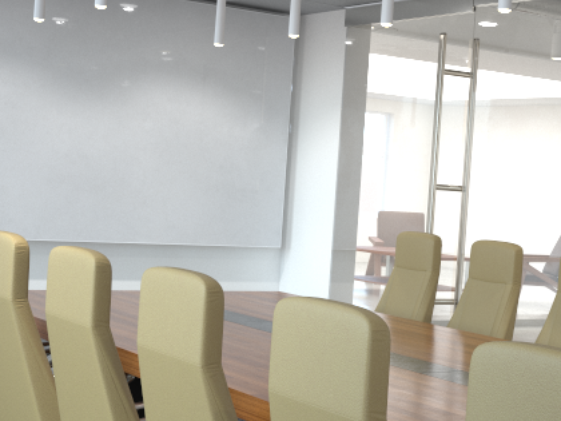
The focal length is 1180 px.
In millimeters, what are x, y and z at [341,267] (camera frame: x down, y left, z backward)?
(583, -619, -11986)

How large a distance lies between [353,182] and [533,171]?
257cm

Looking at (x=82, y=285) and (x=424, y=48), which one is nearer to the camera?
(x=82, y=285)

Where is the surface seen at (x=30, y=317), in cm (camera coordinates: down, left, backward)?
(43, 101, -485)

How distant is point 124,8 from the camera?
11677 millimetres

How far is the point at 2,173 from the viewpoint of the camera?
36.5 feet

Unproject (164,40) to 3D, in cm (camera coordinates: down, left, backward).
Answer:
(-169, 115, -1192)

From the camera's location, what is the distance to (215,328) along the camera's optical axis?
136 inches

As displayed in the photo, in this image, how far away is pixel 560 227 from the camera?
370 inches

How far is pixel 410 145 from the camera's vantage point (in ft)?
36.4

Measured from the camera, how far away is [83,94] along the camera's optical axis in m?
11.5

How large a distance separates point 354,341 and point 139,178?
923 cm

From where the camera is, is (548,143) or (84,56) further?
(84,56)

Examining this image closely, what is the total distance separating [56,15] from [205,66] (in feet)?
5.34

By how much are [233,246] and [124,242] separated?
53.8 inches

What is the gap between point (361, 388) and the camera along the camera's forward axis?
2758 mm

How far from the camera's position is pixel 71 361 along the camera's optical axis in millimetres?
4342

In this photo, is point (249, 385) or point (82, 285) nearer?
point (82, 285)

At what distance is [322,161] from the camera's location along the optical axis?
40.7 feet

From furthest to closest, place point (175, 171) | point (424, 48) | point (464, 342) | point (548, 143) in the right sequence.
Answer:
1. point (175, 171)
2. point (424, 48)
3. point (548, 143)
4. point (464, 342)

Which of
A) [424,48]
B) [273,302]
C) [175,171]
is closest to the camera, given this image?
[273,302]

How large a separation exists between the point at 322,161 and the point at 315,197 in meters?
0.39

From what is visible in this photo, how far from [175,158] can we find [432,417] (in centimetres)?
814
